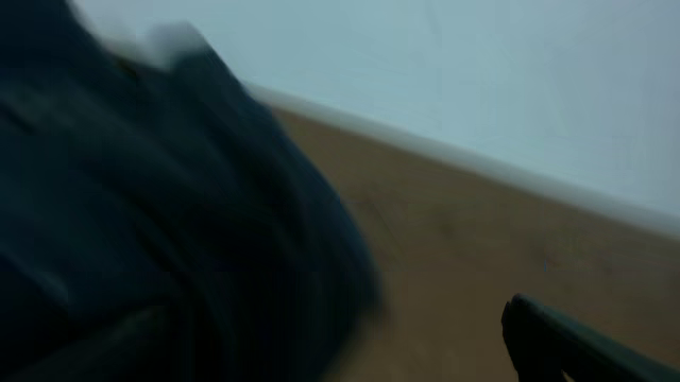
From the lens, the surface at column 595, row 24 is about 27.8 cm away.
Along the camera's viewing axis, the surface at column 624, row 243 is 41.4 cm out.
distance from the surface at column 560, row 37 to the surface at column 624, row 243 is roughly 27.9 cm
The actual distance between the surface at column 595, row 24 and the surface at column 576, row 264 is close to 23.9 cm.
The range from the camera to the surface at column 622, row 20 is 27.4 cm.
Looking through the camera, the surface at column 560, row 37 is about 29.0 cm away.
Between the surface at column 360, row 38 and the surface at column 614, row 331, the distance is 37.6 cm.
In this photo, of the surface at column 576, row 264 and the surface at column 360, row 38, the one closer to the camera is the surface at column 360, row 38.
